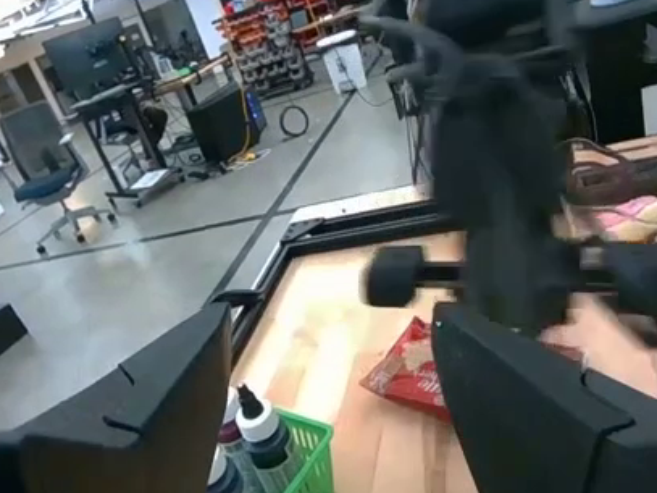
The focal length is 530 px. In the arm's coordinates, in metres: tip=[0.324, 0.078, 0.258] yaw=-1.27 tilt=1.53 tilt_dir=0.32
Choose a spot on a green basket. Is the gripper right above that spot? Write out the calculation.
Green basket: pixel (309, 492)
Where the gripper would land: below the image
Gap right in the image: about -0.084 m
Gap up in the image: about 0.176 m
Image right, in the arm's axes = (cos(yaw), sin(yaw)) = (cos(-1.27), sin(-1.27)) = (0.296, -0.955)
Image up, in the arm's axes = (-sin(yaw), cos(yaw)) = (0.955, 0.296)
Move = gap right * image right + gap up * image up = -0.084 * (0.296, -0.955) + 0.176 * (0.955, 0.296) = (0.143, 0.132) m
New position = tip + move = (0.324, 0.078) + (0.143, 0.132) = (0.467, 0.210) m
Distance to move = sqrt(0.143^2 + 0.132^2) = 0.195 m
Lined up (within 0.02 m)? 0.195 >= 0.02, so no
